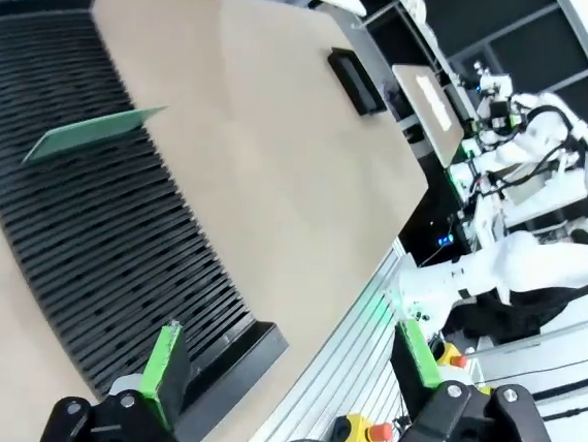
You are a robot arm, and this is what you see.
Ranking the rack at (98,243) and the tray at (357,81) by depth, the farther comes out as the tray.
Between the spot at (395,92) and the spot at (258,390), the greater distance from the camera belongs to the spot at (395,92).
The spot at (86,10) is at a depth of thirty-four centimetres.
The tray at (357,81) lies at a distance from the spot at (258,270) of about sixty-five centimetres.
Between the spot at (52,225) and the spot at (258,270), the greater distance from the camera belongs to the spot at (258,270).
